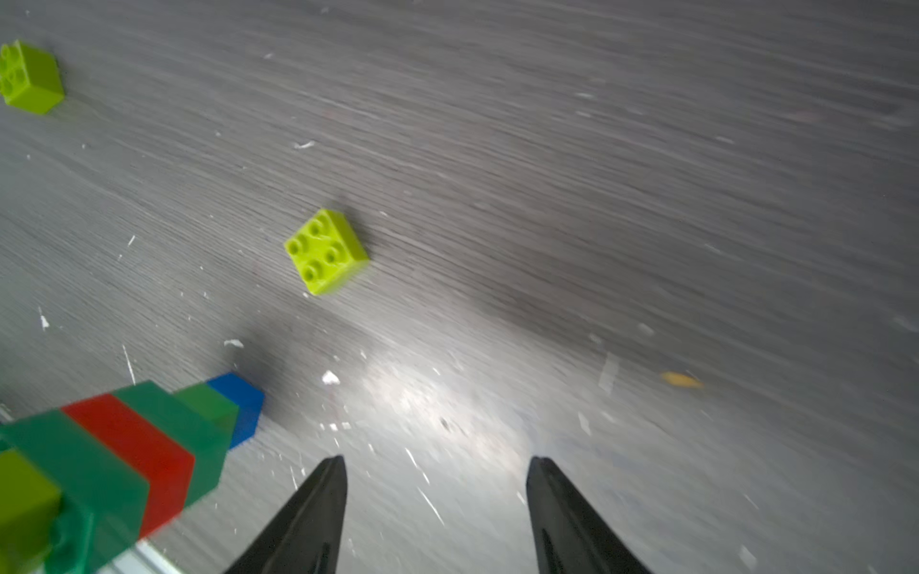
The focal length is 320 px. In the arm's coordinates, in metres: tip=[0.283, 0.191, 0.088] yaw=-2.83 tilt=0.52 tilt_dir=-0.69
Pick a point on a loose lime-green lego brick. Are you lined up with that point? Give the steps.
Loose lime-green lego brick: at (326, 250)
Going straight down, the gripper lands at: (490, 387)
Gap right in the image ≈ -0.084 m
Gap up in the image ≈ 0.067 m
Image right, in the arm's axes = (cos(yaw), sin(yaw)) = (cos(-2.83), sin(-2.83)) = (-0.952, -0.307)
Image up, in the arm's axes = (-sin(yaw), cos(yaw)) = (0.307, -0.952)
Move = gap right * image right + gap up * image up = -0.084 * (-0.952, -0.307) + 0.067 * (0.307, -0.952) = (0.101, -0.038) m
Target = tip + move = (0.283, 0.191) + (0.101, -0.038) = (0.384, 0.153) m
Distance to move = sqrt(0.101^2 + (-0.038)^2) = 0.108 m
Lined up (within 0.02 m)? 0.108 >= 0.02, so no
